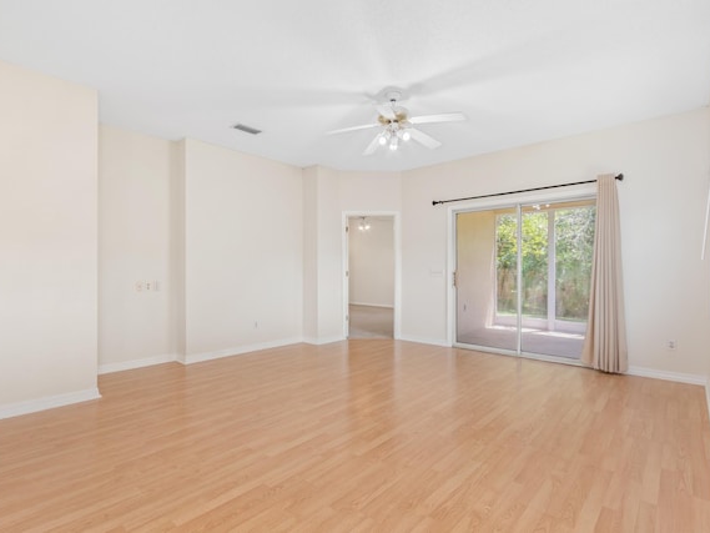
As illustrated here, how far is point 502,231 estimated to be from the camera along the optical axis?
5649 millimetres

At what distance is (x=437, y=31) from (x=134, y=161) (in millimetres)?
3851

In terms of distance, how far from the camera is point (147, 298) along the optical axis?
15.7 ft

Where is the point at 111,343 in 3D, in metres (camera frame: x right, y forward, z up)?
(-2.87, 4.43, -0.91)

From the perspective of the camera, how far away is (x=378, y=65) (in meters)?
3.10

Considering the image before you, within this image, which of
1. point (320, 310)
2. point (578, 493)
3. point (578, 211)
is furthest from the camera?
point (320, 310)

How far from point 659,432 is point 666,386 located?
1.43m

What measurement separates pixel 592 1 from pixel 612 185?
262 centimetres

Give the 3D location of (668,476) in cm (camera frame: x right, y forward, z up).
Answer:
(187, 236, -125)

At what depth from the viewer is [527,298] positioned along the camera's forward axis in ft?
17.8

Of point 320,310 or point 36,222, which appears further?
point 320,310

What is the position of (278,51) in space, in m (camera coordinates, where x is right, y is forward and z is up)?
(-0.58, 2.90, 1.63)

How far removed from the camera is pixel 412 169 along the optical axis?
252 inches

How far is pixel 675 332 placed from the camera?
4.25 metres

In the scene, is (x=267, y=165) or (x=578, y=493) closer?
(x=578, y=493)

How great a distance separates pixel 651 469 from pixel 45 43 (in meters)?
5.08

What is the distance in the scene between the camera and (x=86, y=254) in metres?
3.50

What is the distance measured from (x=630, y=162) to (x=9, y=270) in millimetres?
6282

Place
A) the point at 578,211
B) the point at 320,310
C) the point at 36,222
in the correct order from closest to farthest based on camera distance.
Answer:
the point at 36,222 < the point at 578,211 < the point at 320,310

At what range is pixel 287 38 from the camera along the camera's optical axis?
2735mm

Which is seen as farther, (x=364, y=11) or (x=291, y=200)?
(x=291, y=200)

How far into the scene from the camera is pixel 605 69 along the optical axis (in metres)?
3.26

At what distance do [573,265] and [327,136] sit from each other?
3556mm
